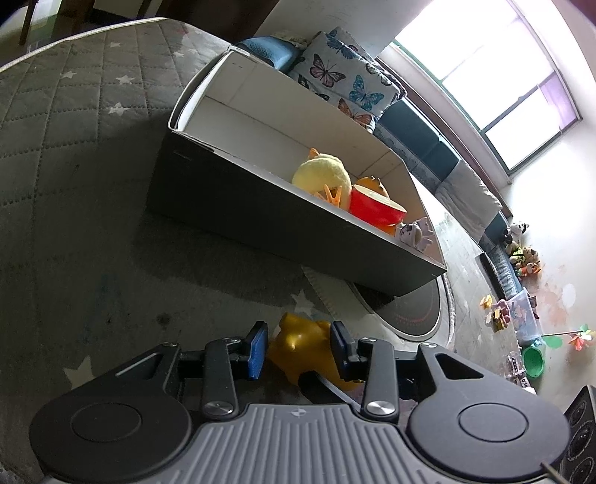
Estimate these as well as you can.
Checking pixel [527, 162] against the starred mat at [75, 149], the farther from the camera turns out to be pixel [527, 162].
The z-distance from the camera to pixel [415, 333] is 30.1 centimeters.
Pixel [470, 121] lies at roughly 217.2 centimeters from the camera.
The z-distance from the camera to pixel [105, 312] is 12.8 centimeters.
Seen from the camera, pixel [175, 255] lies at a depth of 17.4 centimeters.
